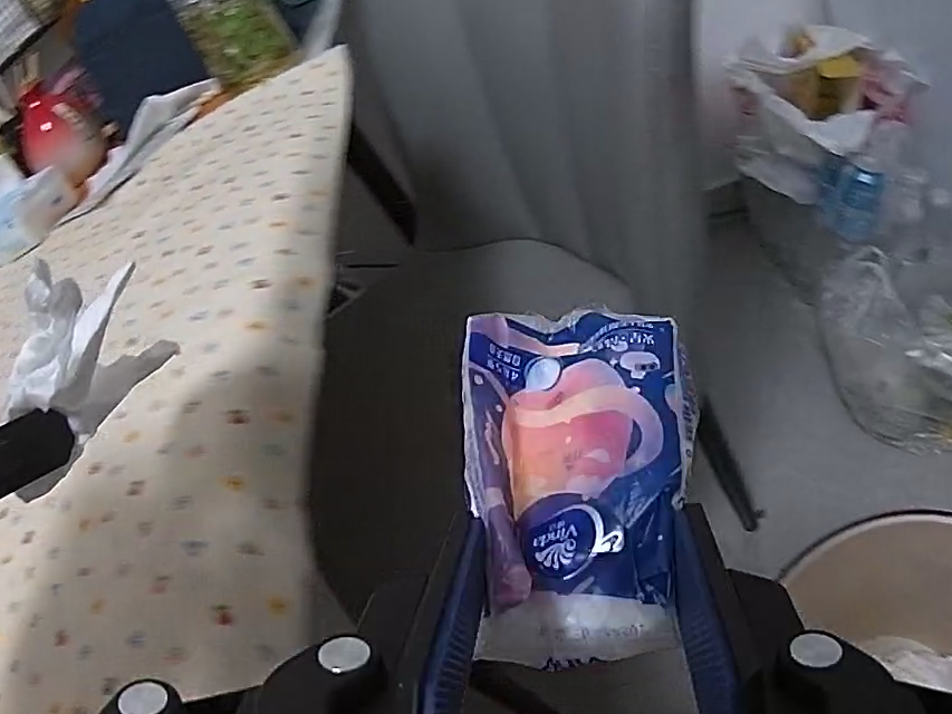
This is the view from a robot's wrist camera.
- what depth is the blue printed plastic wrapper at
(Unit: cm)
- 12.9 cm
- Jaw opening for the blue printed plastic wrapper, in cm?
- 4.1 cm
